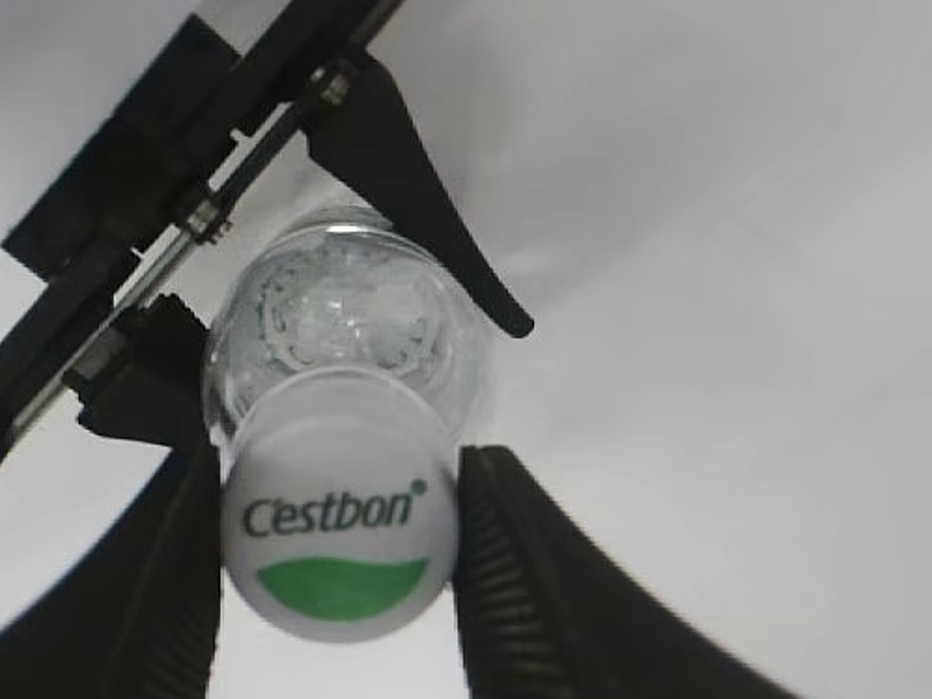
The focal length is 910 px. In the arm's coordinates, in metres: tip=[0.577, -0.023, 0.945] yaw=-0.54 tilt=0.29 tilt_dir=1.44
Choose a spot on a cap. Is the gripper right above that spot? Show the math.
Cap: pixel (338, 531)
Spot straight below the gripper: (342, 515)
Offset right in the picture ≈ 0.001 m
Offset up in the picture ≈ 0.001 m
Picture right, in the arm's axes = (cos(yaw), sin(yaw)) = (cos(-0.54), sin(-0.54)) = (0.858, -0.514)
Picture up, in the arm's axes = (-sin(yaw), cos(yaw)) = (0.514, 0.858)
Move = offset right × picture right + offset up × picture up = 0.001 × (0.858, -0.514) + 0.001 × (0.514, 0.858) = (0.001, 0.000) m
Goal = tip + move = (0.577, -0.023) + (0.001, 0.000) = (0.578, -0.023) m
Distance to move = √(0.001² + 0.000²) = 0.001 m
Lined up (within 0.02 m)? 0.001 < 0.02, so yes
